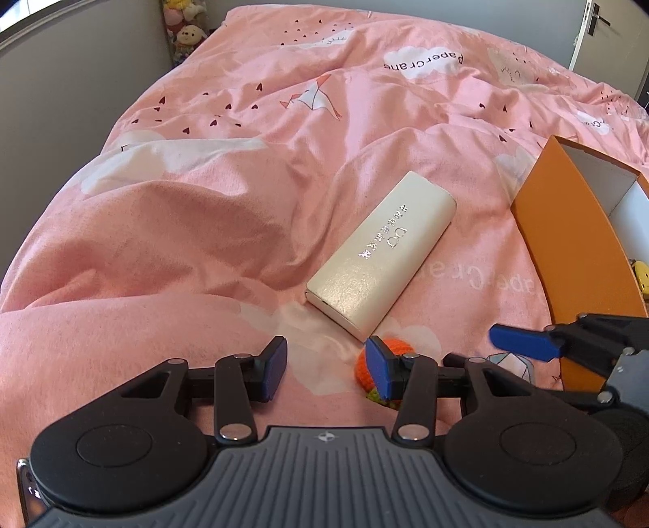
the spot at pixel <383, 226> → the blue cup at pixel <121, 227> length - Not found.
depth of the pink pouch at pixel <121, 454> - Not in frame.
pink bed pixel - <203, 228>
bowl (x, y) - No bowl in this image.
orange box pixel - <568, 228>
